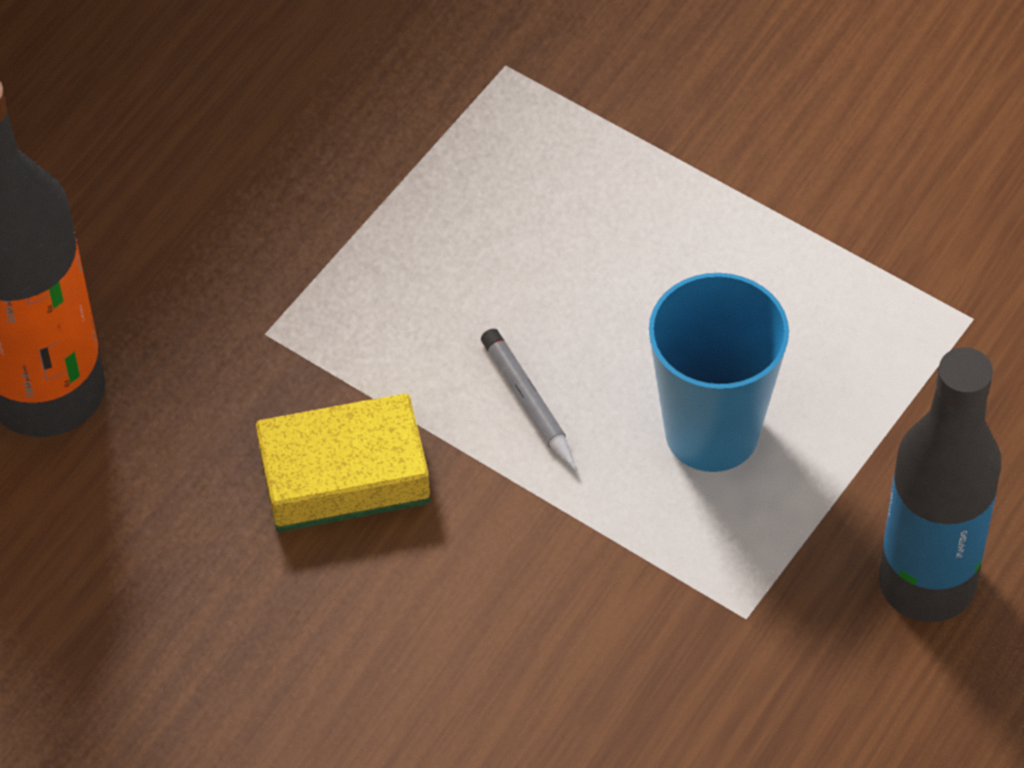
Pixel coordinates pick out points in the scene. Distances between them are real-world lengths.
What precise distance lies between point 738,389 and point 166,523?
36.9cm

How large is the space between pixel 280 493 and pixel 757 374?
305mm

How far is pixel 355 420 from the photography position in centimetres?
206.0

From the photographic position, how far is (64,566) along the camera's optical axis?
2.04 meters

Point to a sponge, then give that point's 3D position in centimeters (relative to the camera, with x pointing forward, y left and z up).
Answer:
(343, 462), at (204.4, 10.4, -4.8)

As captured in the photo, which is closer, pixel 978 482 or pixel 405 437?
pixel 978 482

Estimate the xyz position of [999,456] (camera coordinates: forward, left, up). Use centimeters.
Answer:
(191.2, -28.1, -4.2)

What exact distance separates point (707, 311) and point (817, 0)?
0.34 meters

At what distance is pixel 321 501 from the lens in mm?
2036

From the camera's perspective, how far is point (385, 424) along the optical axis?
205.8 cm

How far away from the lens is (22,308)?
1.98 metres

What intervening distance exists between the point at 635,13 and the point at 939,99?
21.7cm

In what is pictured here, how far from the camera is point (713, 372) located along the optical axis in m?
2.09

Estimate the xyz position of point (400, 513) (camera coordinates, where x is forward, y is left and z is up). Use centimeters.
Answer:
(206.3, 6.9, -8.0)

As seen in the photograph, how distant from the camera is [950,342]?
83.78 inches

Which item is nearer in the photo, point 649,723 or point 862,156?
point 649,723

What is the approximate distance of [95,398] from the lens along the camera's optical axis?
210.0 cm

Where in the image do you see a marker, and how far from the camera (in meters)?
(527, 393), 2.095 meters

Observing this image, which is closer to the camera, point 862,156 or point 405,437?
point 405,437
